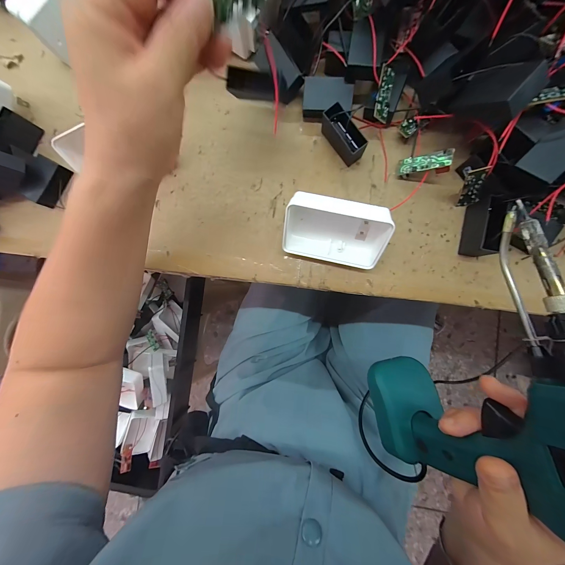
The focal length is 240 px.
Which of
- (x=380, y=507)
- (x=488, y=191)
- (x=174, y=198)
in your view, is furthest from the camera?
(x=380, y=507)

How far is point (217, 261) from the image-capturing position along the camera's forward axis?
0.25 meters

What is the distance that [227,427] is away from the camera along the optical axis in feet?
1.14

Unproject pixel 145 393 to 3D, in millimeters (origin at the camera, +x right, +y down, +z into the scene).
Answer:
(-279, 225, 481)

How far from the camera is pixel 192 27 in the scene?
12.8 centimetres

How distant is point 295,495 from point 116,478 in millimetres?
457

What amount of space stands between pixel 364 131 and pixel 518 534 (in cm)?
32.8

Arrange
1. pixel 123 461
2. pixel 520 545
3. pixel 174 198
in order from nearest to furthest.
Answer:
pixel 520 545
pixel 174 198
pixel 123 461

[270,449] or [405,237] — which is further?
[270,449]

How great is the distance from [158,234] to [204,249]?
0.06m

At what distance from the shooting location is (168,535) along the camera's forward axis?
144 mm

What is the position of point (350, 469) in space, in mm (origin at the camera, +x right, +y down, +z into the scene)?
(81, 223, 284)

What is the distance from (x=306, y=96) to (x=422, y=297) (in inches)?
8.98

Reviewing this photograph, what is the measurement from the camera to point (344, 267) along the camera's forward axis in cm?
24.1

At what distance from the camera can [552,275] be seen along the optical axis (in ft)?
0.42

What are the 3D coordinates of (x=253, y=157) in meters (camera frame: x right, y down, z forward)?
(-0.031, -0.134, 0.255)

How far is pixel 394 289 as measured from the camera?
23.6 cm

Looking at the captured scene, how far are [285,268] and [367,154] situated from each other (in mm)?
144

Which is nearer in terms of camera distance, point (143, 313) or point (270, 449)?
point (270, 449)

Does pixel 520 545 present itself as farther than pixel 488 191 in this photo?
No

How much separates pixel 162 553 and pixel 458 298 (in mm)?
295

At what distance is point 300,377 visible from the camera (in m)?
0.40

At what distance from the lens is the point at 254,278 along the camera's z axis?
0.25 m
